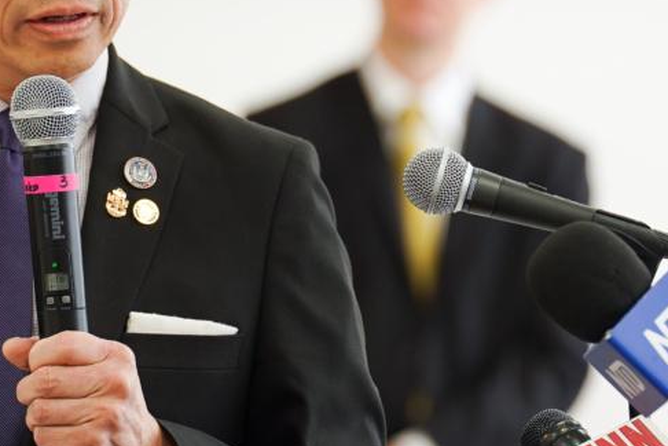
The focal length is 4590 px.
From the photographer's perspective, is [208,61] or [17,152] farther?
[208,61]

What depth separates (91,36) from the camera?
4.03 m

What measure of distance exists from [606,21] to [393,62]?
63.0 inches

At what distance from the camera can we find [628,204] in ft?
31.3

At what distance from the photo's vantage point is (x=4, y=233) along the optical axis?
3.99m

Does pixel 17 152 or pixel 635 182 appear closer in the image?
pixel 17 152

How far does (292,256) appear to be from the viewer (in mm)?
4037

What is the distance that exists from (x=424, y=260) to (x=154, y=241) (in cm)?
380

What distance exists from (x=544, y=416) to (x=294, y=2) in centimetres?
587

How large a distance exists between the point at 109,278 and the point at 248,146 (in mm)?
293

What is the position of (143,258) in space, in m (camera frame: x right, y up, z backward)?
(-0.16, -0.03, -3.95)

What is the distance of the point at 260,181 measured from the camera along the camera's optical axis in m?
4.11

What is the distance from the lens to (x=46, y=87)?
3.60 metres

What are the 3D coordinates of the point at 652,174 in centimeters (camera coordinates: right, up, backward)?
(66, 10, -953)

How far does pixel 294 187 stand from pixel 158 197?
0.15 metres

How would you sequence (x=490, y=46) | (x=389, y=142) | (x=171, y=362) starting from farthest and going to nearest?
(x=490, y=46), (x=389, y=142), (x=171, y=362)

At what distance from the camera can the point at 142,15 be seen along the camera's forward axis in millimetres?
9091

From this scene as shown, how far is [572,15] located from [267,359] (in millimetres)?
5597

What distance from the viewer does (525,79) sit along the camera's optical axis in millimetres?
9474

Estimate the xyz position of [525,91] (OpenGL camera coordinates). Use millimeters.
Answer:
(394, 270, -9467)

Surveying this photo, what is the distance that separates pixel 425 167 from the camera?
3.38 metres

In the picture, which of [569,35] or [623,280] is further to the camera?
[569,35]

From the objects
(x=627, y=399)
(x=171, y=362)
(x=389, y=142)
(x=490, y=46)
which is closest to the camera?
(x=627, y=399)
